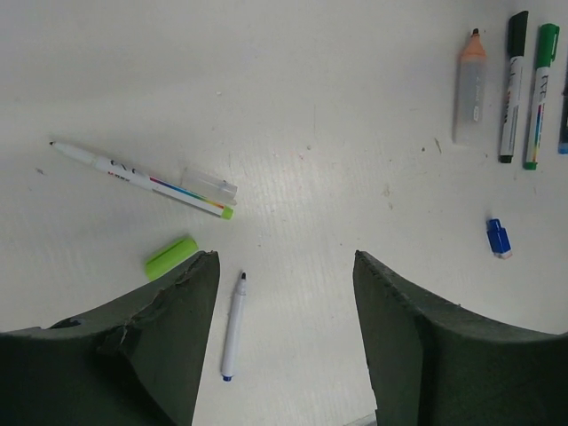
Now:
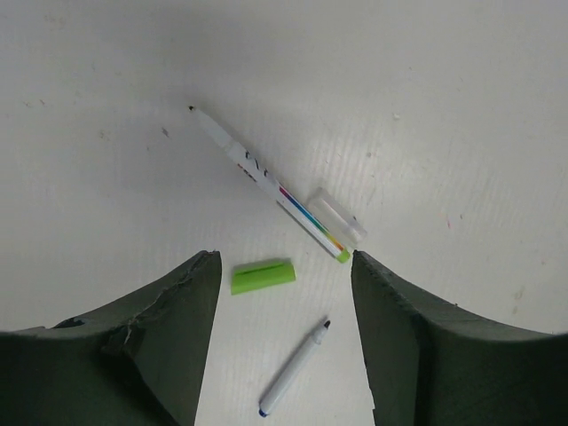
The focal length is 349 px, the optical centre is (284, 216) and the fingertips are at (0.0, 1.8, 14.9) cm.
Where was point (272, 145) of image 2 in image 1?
[130, 148]
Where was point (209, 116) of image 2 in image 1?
[68, 144]
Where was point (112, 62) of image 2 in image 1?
out of view
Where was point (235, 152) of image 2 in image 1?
[101, 164]
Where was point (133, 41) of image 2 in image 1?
out of view
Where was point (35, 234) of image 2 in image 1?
out of view
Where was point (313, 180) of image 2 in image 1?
[177, 163]
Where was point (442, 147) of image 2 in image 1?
[266, 102]
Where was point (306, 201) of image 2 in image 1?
[179, 181]
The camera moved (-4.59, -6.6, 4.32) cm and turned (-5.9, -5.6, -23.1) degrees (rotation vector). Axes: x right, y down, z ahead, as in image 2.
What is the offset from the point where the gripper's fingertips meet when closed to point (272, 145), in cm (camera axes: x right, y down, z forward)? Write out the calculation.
Match in image 1: (130, 148)
Lens distortion: small
Without the rotation = (130, 148) rotated by (5.9, 5.6, 23.1) degrees = (209, 65)
Parallax in y = 65 - 145 = -80 px
Pixels from centre = 65 - 216 = -151 px
Depth = (focal length · move down - pixels from centre · move ahead) / parallax = (349 · (-6.6) - (-151) · 4.32) / (-80) = (-2303.4 - (-652.32)) / (-80) = -1651.08 / (-80) = 20.6 cm
Right of the camera = (x - centre x) · depth / focal length = (272 - 284) · 20.6 / 349 = -0.7 cm
Down from the camera = (y - centre y) · depth / focal length = (145 - 216) · 20.6 / 349 = -4.2 cm
From the fingertips = (right, down, depth) - fingertips = (-0.7, -4.2, 20.6) - (0.0, 1.8, 14.9) = (-0.7, -6.0, 5.7) cm
Would the fingertips close on that exact spot? no
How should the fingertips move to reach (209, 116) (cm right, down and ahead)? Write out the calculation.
Match in image 1: (68, 144)
Lens distortion: small
Without the rotation = (68, 144) rotated by (5.9, 5.6, 23.1) degrees = (156, 39)
Parallax in y = 39 - 116 = -77 px
Pixels from centre = 39 - 216 = -177 px
Depth = (focal length · move down - pixels from centre · move ahead) / parallax = (349 · (-6.6) - (-177) · 4.32) / (-77) = (-2303.4 - (-764.64)) / (-77) = -1538.76 / (-77) = 20.0 cm
Right of the camera = (x - centre x) · depth / focal length = (209 - 284) · 20.0 / 349 = -4.3 cm
Down from the camera = (y - centre y) · depth / focal length = (116 - 216) · 20.0 / 349 = -5.7 cm
From the fingertips = (right, down, depth) - fingertips = (-4.3, -5.7, 20.0) - (0.0, 1.8, 14.9) = (-4.3, -7.5, 5.1) cm
Would the fingertips close on that exact spot? no
